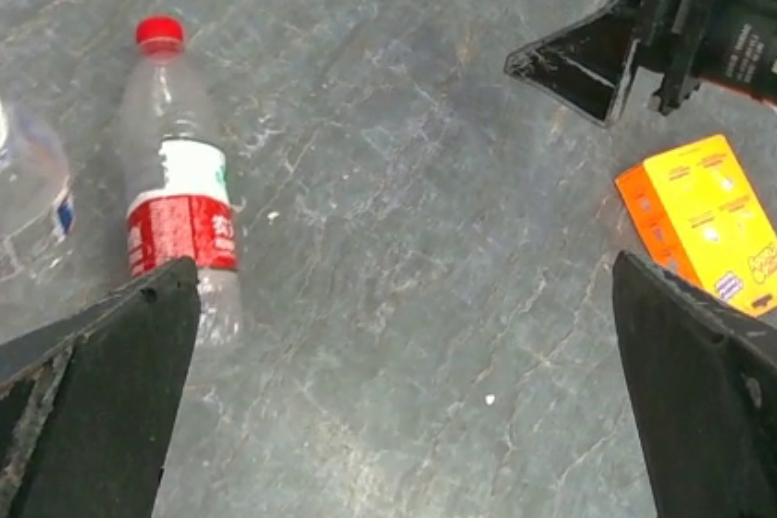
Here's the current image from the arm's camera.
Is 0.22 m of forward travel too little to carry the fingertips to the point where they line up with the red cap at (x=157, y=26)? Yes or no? Yes
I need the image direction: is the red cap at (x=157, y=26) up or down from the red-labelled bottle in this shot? Up
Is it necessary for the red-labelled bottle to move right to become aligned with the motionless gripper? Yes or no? Yes
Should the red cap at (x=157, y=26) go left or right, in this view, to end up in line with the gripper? Right
